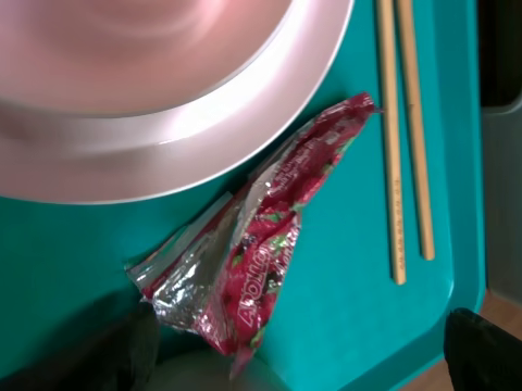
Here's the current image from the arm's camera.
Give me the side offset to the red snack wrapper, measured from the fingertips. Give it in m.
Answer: 0.04 m to the left.
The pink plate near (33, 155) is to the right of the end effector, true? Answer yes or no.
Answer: No.
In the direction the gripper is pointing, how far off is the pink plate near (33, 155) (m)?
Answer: About 0.04 m.
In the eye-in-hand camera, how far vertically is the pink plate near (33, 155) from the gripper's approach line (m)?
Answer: 0.03 m up.
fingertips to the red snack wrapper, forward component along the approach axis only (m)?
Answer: About 0.04 m.
